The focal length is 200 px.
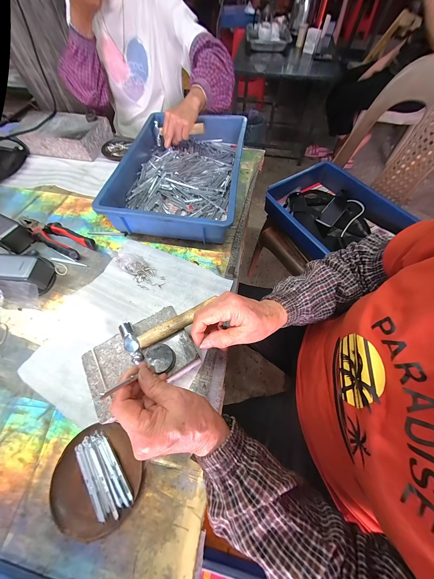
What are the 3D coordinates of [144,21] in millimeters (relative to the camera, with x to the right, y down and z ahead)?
(-233, -857, 631)

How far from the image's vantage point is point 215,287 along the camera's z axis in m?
0.395

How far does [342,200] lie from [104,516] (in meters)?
0.907

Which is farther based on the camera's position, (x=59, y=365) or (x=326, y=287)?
(x=59, y=365)

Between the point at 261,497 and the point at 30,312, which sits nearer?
the point at 261,497

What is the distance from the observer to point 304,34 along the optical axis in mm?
1326

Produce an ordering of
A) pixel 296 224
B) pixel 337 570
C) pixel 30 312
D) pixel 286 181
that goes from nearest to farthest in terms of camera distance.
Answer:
pixel 337 570 < pixel 30 312 < pixel 296 224 < pixel 286 181

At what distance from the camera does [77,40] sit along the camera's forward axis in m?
0.609

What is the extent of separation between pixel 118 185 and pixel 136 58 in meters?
0.644

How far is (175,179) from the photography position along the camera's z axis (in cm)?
52.7

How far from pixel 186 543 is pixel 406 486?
257 millimetres

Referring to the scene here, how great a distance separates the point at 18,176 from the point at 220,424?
2.733 feet

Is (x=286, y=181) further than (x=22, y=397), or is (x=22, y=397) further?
(x=286, y=181)

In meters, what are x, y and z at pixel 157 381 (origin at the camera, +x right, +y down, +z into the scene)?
(-0.068, 0.104, 0.223)

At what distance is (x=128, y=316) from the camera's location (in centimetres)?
36.6

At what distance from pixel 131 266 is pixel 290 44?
1.959 meters

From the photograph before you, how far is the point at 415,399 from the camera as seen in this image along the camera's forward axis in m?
0.181

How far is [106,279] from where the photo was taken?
0.407m

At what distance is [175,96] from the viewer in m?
0.811

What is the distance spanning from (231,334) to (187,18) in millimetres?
963

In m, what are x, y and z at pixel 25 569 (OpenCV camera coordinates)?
(-0.226, 0.330, 0.233)

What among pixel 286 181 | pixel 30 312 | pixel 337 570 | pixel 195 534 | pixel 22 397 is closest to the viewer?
pixel 337 570

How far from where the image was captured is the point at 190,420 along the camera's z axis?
0.196 metres
